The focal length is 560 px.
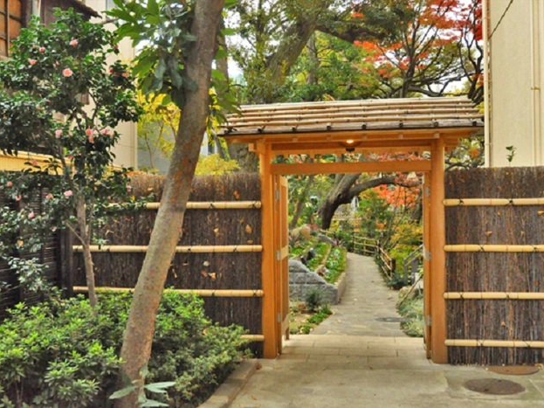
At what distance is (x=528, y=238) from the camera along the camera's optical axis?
659cm

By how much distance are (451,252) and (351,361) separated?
1.83 m

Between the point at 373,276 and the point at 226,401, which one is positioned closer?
the point at 226,401

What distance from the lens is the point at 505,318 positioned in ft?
21.8

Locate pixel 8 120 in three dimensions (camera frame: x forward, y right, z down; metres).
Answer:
(5.12, -2.43, -0.77)

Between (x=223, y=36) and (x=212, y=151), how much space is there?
2038 cm

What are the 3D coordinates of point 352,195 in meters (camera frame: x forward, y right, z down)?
(19.70, 2.85, -0.31)

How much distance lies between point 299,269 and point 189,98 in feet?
29.0

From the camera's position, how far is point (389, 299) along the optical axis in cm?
1502

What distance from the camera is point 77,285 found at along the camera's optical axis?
7424 millimetres

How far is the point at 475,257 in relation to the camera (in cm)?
669

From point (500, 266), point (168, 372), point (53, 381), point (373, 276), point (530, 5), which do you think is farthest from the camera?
point (373, 276)

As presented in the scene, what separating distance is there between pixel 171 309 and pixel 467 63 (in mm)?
14038

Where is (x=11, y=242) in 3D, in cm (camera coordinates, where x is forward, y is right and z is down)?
(545, -255, 38)

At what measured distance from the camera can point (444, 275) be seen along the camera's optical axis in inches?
264

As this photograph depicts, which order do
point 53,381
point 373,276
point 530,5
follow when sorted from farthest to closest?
point 373,276
point 530,5
point 53,381

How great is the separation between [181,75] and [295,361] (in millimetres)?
4085

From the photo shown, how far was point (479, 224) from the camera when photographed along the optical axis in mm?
6693

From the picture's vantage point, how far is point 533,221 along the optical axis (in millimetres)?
6571

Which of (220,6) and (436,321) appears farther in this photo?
(436,321)

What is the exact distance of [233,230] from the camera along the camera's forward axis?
716cm

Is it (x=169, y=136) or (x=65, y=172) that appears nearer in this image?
(x=65, y=172)

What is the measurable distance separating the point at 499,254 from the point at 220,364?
3.54 metres
